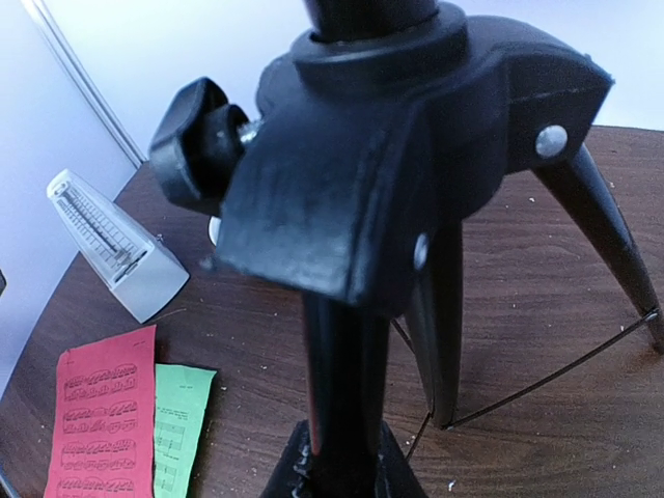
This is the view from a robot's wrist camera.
> Distance to the spot at pixel (555, 274) exceeds distance to the hub at (415, 156) by how much? (in centimeters) No need to be exact. Format: JSON
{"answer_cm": 25}
> Is the spot at pixel (48, 190) nearer to the camera than the white metronome at (115, 260), or the other way round? Format: JSON
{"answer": "spot at pixel (48, 190)"}
> Check the photo: how much farther is the spot at pixel (143, 19) than the spot at pixel (296, 317)? (in centimeters) No need to be exact. Format: JSON
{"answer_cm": 11}
> Could you work out the distance between the hub at (415, 156) and the white metronome at (115, 260)? (in centimeters) No need to be exact. Format: JSON
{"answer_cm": 42}
> Kindly provide the distance between the spot at pixel (555, 274) and the spot at pixel (143, 19). (in centimeters) No need to be exact. Format: JSON
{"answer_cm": 70}
